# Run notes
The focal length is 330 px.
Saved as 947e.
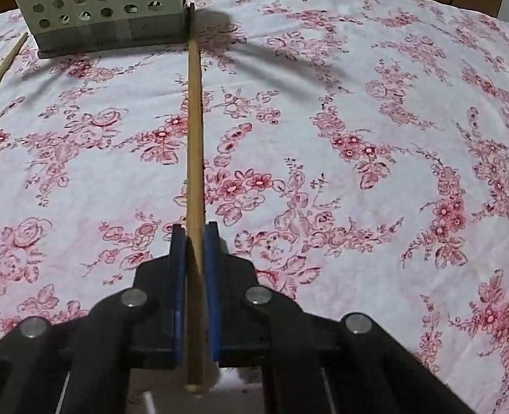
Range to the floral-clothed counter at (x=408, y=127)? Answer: 0.178 metres
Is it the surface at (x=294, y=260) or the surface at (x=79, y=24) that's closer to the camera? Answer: The surface at (x=294, y=260)
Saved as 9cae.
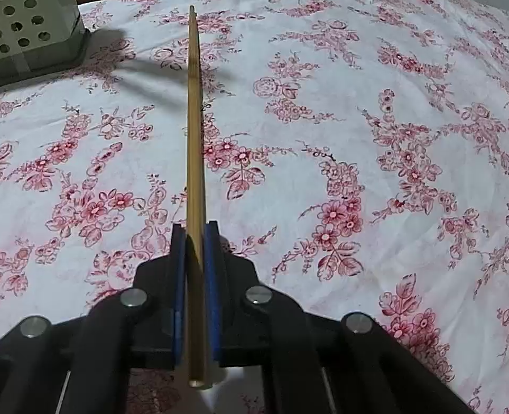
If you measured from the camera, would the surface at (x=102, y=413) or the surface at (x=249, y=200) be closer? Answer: The surface at (x=102, y=413)
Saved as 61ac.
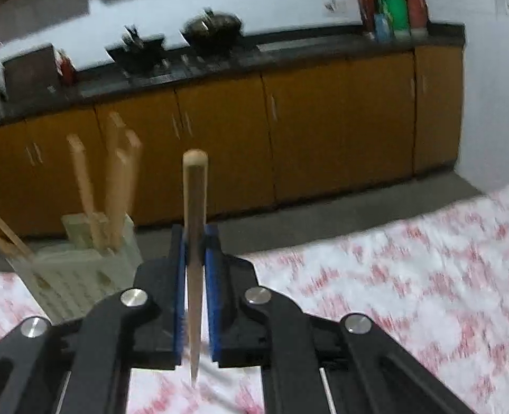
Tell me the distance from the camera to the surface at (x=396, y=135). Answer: 1.570 metres
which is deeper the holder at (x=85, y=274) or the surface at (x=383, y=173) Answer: The surface at (x=383, y=173)
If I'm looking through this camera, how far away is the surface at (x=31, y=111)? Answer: 1.224 metres
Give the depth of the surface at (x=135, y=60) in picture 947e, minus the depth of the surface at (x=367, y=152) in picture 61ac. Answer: -1.391 metres
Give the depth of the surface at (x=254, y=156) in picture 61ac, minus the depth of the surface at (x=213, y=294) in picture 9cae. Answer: 1.428 metres
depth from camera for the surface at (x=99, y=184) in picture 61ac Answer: 1.461 metres
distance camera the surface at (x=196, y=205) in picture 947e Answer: 0.140 metres
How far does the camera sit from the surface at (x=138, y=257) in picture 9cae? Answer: 0.131 metres
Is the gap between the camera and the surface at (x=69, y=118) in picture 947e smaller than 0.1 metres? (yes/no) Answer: No
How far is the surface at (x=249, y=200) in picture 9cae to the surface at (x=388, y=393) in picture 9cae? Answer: 0.107 metres
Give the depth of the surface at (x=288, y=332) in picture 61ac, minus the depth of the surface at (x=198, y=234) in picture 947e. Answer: -0.061 metres
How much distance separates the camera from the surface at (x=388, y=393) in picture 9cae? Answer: 0.052 metres
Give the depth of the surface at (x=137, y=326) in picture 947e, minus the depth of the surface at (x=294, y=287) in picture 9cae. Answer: -0.059 metres
